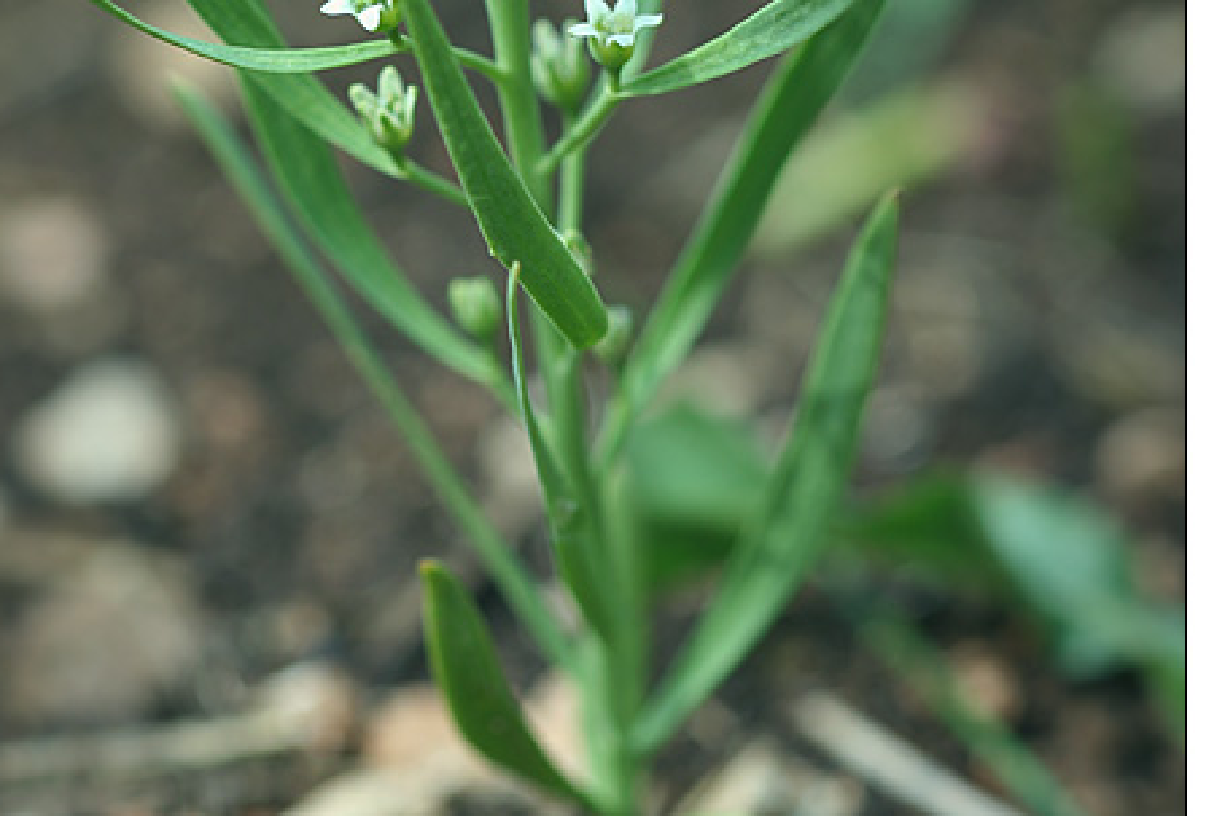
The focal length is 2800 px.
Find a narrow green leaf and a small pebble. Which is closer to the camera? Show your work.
Narrow green leaf: pixel (795, 90), depth ≈ 17.8 cm
Small pebble: pixel (100, 434), depth ≈ 25.4 cm
Compare the depths: 17.8 < 25.4
Closer: narrow green leaf
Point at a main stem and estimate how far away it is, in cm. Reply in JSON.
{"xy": [566, 397], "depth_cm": 18.0}
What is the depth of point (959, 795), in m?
0.216
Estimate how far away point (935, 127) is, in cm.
28.2
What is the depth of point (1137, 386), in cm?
25.4
